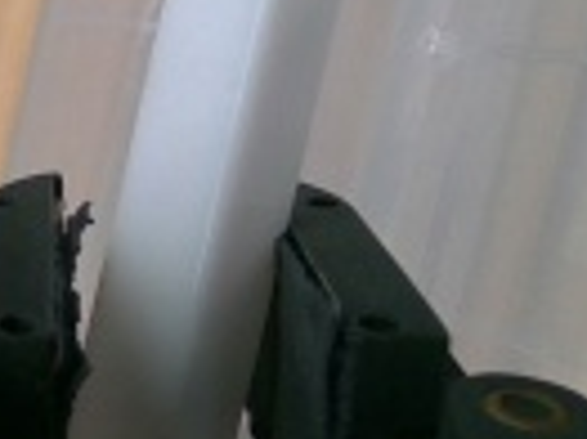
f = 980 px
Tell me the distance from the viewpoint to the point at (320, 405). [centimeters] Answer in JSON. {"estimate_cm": 8.4}
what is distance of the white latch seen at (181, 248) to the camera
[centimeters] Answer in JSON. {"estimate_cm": 9.6}
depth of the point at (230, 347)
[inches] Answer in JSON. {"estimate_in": 3.8}
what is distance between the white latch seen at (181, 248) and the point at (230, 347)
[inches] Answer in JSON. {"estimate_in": 0.4}
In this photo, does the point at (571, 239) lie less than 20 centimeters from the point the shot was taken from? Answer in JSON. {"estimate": false}
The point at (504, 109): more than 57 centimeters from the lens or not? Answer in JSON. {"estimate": false}
